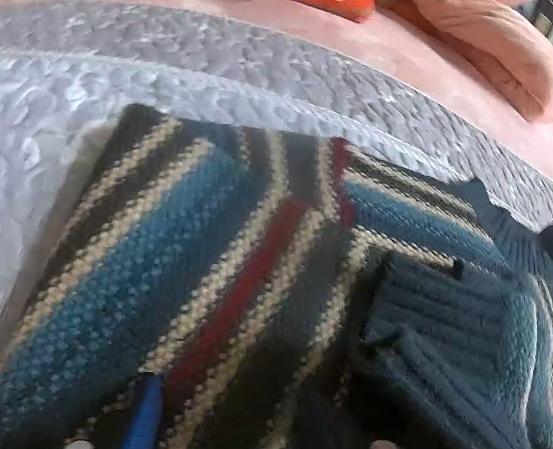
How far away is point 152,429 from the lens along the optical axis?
86mm

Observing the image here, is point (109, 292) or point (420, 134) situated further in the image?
point (420, 134)

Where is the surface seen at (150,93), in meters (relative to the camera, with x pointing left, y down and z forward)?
(0.078, -0.088, 0.212)

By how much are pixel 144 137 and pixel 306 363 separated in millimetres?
124

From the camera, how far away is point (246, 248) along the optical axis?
5.71 inches

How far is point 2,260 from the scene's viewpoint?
0.121m

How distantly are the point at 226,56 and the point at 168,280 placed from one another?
218 millimetres

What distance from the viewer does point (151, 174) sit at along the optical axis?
147 mm

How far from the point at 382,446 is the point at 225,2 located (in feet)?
1.528

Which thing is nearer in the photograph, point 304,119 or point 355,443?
point 355,443

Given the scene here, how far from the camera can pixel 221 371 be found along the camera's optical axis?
113mm

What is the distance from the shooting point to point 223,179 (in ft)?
0.530

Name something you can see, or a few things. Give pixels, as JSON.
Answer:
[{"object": "pink blanket", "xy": [480, 5]}]

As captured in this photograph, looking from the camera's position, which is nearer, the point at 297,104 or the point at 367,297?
the point at 367,297

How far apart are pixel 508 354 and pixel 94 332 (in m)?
0.171

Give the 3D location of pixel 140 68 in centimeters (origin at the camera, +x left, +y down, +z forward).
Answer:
(9.2, -11.7, 22.8)

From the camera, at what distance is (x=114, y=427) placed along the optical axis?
72 mm

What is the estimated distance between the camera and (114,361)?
102mm
